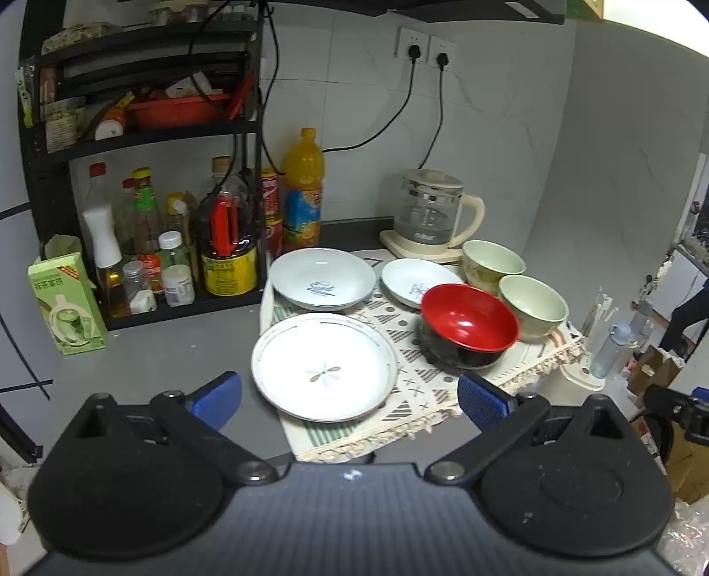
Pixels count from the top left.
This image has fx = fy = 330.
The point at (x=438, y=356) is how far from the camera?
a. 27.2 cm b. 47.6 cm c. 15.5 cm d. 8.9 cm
b
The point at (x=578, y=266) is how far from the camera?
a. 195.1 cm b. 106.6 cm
b
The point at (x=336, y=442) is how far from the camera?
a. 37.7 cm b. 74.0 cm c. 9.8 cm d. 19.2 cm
a
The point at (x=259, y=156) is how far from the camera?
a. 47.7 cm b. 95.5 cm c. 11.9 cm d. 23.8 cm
a
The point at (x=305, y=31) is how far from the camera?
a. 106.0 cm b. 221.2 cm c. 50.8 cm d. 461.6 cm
c
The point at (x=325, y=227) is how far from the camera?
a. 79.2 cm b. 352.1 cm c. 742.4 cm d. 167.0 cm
a
